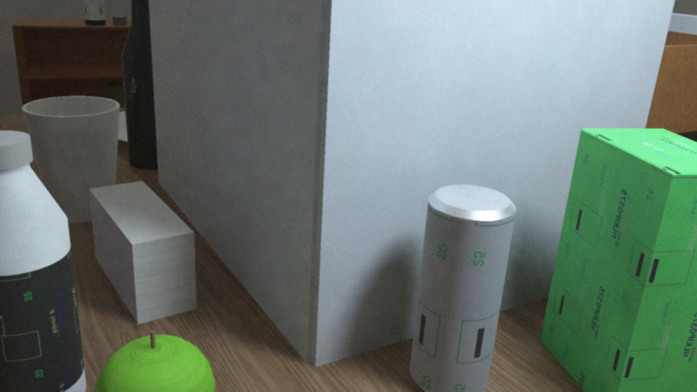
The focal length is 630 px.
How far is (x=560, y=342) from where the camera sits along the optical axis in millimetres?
455

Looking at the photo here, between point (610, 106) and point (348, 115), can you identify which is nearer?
point (348, 115)

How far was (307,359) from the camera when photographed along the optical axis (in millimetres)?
438

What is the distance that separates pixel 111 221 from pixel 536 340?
34.2 cm

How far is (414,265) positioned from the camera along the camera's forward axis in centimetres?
45.1

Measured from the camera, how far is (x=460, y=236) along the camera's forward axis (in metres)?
0.366

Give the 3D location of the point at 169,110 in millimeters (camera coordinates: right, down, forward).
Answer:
(-189, -90, 664)

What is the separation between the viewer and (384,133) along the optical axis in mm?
398

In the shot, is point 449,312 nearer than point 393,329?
Yes

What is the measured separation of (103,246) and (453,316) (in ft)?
1.021

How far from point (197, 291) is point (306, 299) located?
0.139 meters

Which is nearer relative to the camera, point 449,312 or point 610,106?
point 449,312

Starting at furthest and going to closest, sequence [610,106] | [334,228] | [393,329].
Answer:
1. [610,106]
2. [393,329]
3. [334,228]

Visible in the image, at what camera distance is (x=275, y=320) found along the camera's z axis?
1.575 ft

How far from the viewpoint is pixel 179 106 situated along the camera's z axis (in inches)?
24.84

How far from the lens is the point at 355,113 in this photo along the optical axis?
0.382 m

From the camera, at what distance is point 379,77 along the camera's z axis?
1.253 ft

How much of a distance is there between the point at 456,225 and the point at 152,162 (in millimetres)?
532

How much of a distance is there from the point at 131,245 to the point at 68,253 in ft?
0.296

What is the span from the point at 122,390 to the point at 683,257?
0.319 metres

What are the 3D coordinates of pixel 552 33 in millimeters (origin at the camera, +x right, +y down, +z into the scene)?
(144, -115, 443)

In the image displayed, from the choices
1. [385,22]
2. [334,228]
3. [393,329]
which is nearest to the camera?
[385,22]

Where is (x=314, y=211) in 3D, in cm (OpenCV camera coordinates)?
(-2.1, 1.0, 39.9)
